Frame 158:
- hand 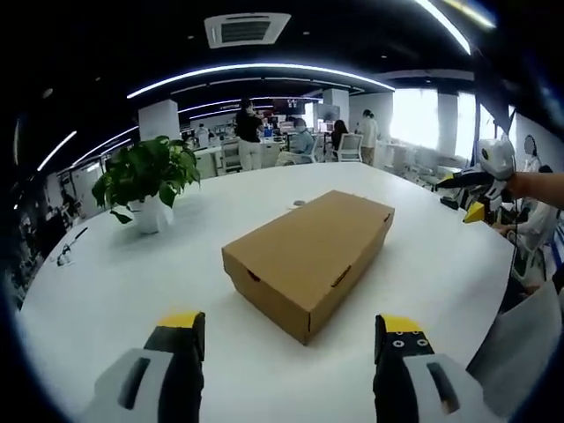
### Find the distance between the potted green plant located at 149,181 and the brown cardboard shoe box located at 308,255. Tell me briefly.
Somewhere around 452 millimeters.

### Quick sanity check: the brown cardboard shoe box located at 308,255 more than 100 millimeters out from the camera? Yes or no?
yes

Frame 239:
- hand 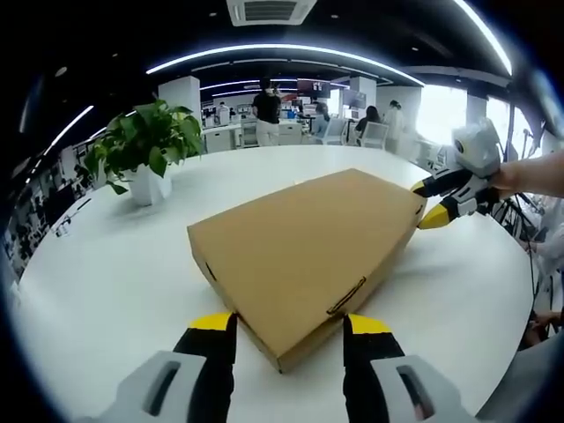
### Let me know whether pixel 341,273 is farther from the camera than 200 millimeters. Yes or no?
no

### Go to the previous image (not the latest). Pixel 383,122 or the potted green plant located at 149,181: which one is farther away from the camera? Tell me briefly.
That would be pixel 383,122.

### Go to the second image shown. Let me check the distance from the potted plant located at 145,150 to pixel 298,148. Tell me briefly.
Estimated: 733 millimeters.

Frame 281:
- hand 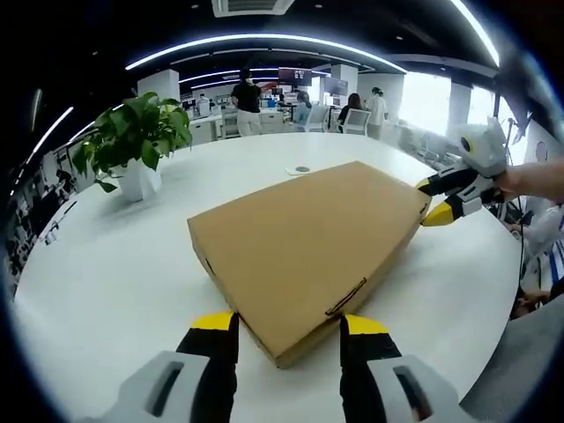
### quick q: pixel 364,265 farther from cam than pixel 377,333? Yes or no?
yes

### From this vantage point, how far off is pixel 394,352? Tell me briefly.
Its depth is about 60 millimeters.

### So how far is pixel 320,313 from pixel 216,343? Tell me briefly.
Roughly 59 millimeters.

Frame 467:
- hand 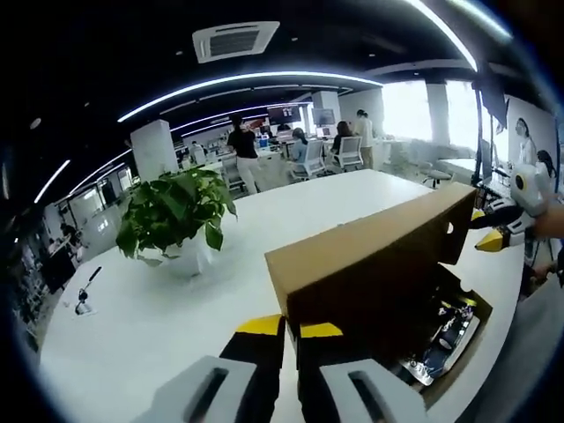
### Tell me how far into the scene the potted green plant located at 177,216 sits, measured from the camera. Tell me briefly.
326 millimeters from the camera.

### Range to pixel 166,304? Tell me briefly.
That's 387 millimeters.

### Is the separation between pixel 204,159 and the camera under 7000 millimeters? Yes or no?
yes

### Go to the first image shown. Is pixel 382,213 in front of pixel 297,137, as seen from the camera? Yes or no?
yes

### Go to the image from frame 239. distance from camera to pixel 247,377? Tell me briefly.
That's 133 millimeters.

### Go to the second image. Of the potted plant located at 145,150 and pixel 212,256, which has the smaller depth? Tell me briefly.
Pixel 212,256.

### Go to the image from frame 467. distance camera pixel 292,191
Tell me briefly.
Estimated at 972 millimeters.

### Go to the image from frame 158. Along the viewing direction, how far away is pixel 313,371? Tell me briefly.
The depth is 177 millimeters.

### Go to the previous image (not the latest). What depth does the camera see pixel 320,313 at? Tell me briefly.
97 millimeters.

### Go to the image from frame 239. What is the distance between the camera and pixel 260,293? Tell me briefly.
The depth is 108 millimeters.

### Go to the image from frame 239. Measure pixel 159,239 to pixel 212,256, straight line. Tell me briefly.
They're about 261 millimeters apart.

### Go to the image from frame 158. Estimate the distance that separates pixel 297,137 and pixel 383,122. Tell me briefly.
Around 3284 millimeters.

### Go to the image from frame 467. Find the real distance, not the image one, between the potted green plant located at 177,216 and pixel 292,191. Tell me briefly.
710 millimeters

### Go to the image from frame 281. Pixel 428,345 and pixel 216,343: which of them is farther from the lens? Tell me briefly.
Pixel 428,345 is deeper.

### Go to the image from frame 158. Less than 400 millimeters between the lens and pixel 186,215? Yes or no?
no

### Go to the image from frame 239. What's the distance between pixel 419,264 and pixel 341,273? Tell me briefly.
Around 217 millimeters, point to point.

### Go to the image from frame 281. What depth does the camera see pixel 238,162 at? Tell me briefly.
About 562 millimeters.

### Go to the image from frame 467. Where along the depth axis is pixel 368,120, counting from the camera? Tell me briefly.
2783 millimeters from the camera.

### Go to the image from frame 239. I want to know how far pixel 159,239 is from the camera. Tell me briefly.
I'd estimate 302 millimeters.

